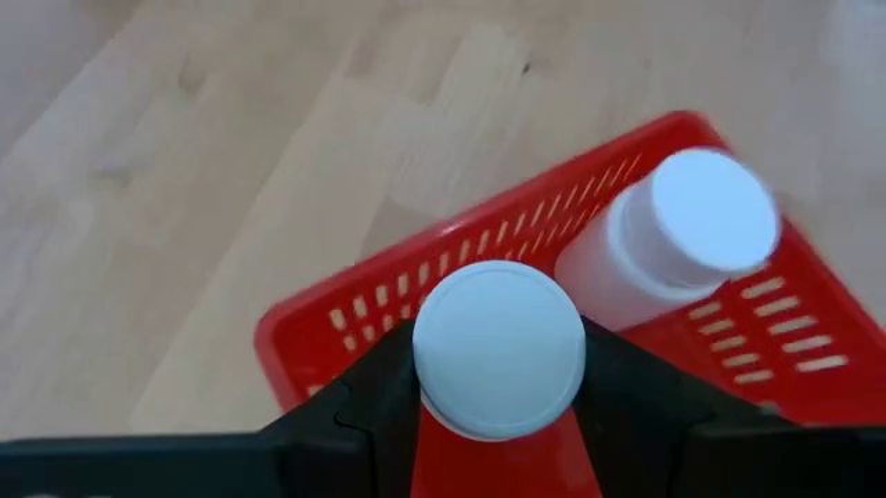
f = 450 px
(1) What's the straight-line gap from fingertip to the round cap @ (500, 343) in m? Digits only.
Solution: 0.019
